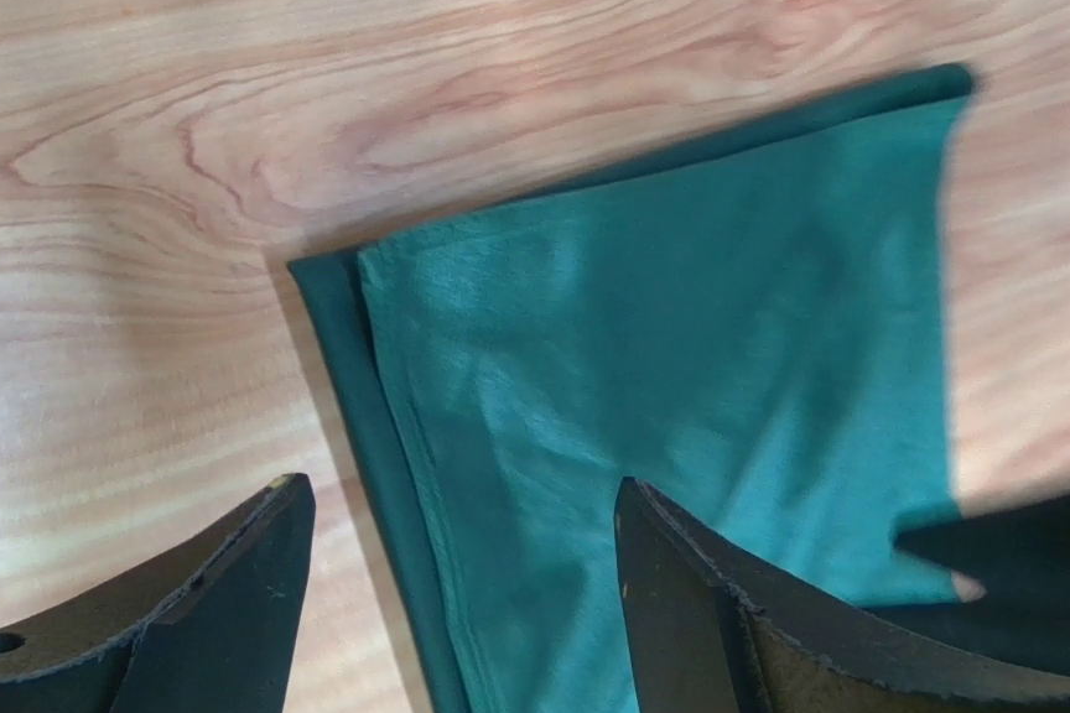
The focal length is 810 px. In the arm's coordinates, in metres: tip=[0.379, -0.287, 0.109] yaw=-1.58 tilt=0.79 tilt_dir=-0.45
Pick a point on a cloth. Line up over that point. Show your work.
Cloth: at (661, 323)
Spot straight below the gripper: (342, 413)
Error right in the picture ≈ 0.109 m
Error up in the picture ≈ 0.023 m
Picture right, in the arm's axes = (cos(yaw), sin(yaw)) = (cos(-1.58), sin(-1.58)) = (-0.009, -1.000)
Picture up, in the arm's axes = (-sin(yaw), cos(yaw)) = (1.000, -0.009)
Move = error right × picture right + error up × picture up = 0.109 × (-0.009, -1.000) + 0.023 × (1.000, -0.009) = (0.022, -0.109) m
Target = tip + move = (0.379, -0.287) + (0.022, -0.109) = (0.401, -0.396) m
Length of the move = √(0.022² + (-0.109)²) = 0.111 m
Lined up to begin with (within 0.02 m)? 0.111 ≥ 0.02, so no
